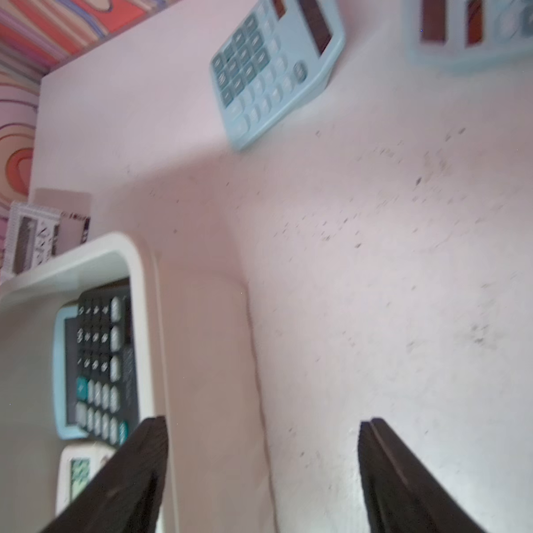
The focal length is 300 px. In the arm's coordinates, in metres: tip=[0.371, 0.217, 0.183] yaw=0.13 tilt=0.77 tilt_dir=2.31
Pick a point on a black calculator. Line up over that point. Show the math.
Black calculator: pixel (106, 385)
Spot straight below the gripper: (372, 360)
Gap right in the image ~ -0.194 m
Gap up in the image ~ -0.021 m
Image right, in the arm's axes = (cos(yaw), sin(yaw)) = (cos(0.13), sin(0.13)) = (0.992, 0.130)
Image up, in the arm's axes = (-sin(yaw), cos(yaw)) = (-0.130, 0.992)
Move = gap right * image right + gap up * image up = -0.194 * (0.992, 0.130) + (-0.021) * (-0.130, 0.992) = (-0.190, -0.046) m
New position = tip + move = (0.371, 0.217) + (-0.190, -0.046) = (0.181, 0.171) m
Distance to move = sqrt((-0.190)**2 + (-0.046)**2) = 0.195 m
Lined up already (within 0.02 m)? 0.195 >= 0.02, so no
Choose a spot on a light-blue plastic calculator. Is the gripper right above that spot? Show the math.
Light-blue plastic calculator: pixel (459, 34)
Spot straight below the gripper: (372, 360)
Gap right in the image ~ 0.074 m
Gap up in the image ~ 0.218 m
Image right, in the arm's axes = (cos(yaw), sin(yaw)) = (cos(0.13), sin(0.13)) = (0.992, 0.130)
Image up, in the arm's axes = (-sin(yaw), cos(yaw)) = (-0.130, 0.992)
Move = gap right * image right + gap up * image up = 0.074 * (0.992, 0.130) + 0.218 * (-0.130, 0.992) = (0.045, 0.226) m
New position = tip + move = (0.371, 0.217) + (0.045, 0.226) = (0.416, 0.443) m
Distance to move = sqrt(0.045**2 + 0.226**2) = 0.230 m
Lined up (within 0.02 m)? 0.230 >= 0.02, so no
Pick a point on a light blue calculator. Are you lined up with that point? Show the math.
Light blue calculator: pixel (272, 63)
Spot straight below the gripper: (372, 360)
Gap right in the image ~ -0.077 m
Gap up in the image ~ 0.260 m
Image right, in the arm's axes = (cos(yaw), sin(yaw)) = (cos(0.13), sin(0.13)) = (0.992, 0.130)
Image up, in the arm's axes = (-sin(yaw), cos(yaw)) = (-0.130, 0.992)
Move = gap right * image right + gap up * image up = -0.077 * (0.992, 0.130) + 0.260 * (-0.130, 0.992) = (-0.110, 0.248) m
New position = tip + move = (0.371, 0.217) + (-0.110, 0.248) = (0.261, 0.465) m
Distance to move = sqrt((-0.110)**2 + 0.248**2) = 0.271 m
Lined up (within 0.02 m)? 0.271 >= 0.02, so no
